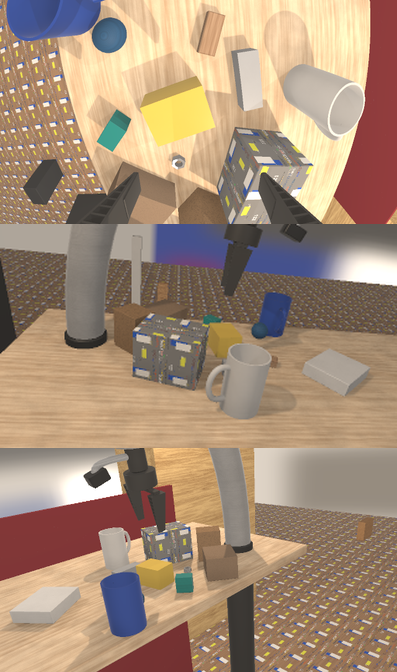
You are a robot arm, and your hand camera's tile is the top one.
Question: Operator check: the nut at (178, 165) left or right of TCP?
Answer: That's left.

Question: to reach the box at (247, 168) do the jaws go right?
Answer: Yes

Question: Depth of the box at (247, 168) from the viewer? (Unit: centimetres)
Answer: 24.0 centimeters, roughly.

